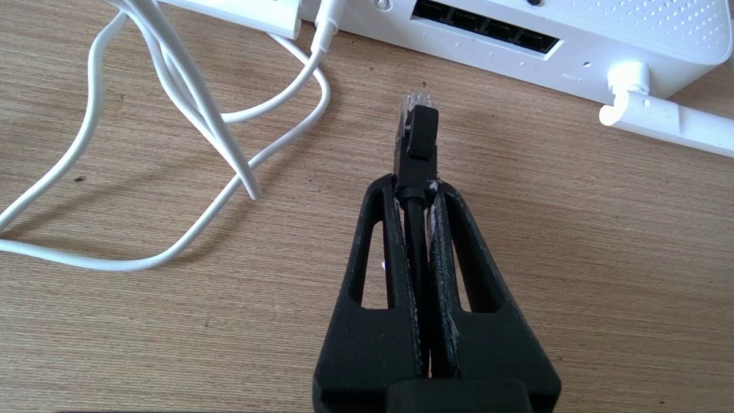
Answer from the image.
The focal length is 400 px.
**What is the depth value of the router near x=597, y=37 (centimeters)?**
13.1 centimeters.

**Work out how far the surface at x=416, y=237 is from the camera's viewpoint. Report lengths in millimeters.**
I'd estimate 100 millimeters.

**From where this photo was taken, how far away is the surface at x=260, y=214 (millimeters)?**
Estimated at 127 millimeters.

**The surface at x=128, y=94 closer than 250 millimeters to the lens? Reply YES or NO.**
YES

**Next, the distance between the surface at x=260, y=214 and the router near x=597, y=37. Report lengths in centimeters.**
Roughly 12.7 centimeters in a straight line.

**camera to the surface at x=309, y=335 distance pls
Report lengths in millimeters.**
119 millimeters or so.

